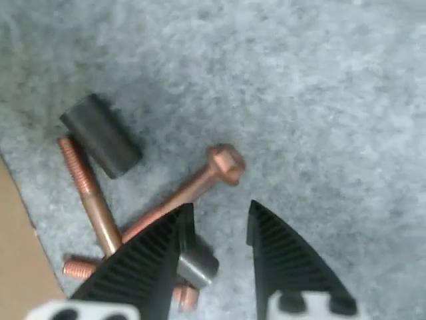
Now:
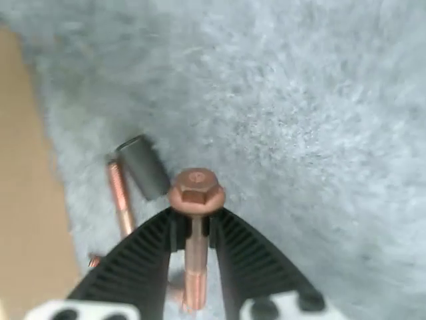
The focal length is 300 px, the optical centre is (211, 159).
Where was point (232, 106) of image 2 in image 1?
[202, 38]
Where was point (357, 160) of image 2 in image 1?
[371, 87]
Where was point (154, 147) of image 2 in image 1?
[112, 108]
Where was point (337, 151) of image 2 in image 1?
[343, 79]
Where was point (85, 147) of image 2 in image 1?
[30, 123]
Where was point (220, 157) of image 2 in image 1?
[198, 110]
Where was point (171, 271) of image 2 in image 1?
hidden
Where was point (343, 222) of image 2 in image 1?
[363, 171]
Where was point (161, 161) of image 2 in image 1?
[124, 125]
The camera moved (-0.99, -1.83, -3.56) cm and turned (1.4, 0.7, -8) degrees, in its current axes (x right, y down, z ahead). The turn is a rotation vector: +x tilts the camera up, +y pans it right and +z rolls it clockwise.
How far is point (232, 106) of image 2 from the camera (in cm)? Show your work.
Match in image 1: (202, 38)
Lens distortion: small
With the camera's turn undone = (202, 38) rotated by (-1.4, -0.7, 8) degrees = (215, 46)
Disparity in y = 46 − 106 = -60 px
Pixels from centre = 46 − 159 = -113 px
Depth = (focal length × move down − pixels from centre × move ahead) ÷ disparity = (300 × (-1.83) − (-113) × (-3.56)) ÷ (-60) = (-549 − 402.28) ÷ (-60) = -951.28 ÷ (-60) = 15.9 cm
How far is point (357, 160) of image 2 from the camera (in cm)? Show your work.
Match in image 1: (371, 87)
Lens distortion: small
With the camera's turn undone = (371, 87) rotated by (-1.4, -0.7, 8) degrees = (373, 118)
Disparity in y = 118 − 160 = -42 px
Pixels from centre = 118 − 159 = -41 px
Depth = (focal length × move down − pixels from centre × move ahead) ÷ disparity = (300 × (-1.83) − (-41) × (-3.56)) ÷ (-42) = (-549 − 145.96) ÷ (-42) = -694.96 ÷ (-42) = 16.5 cm
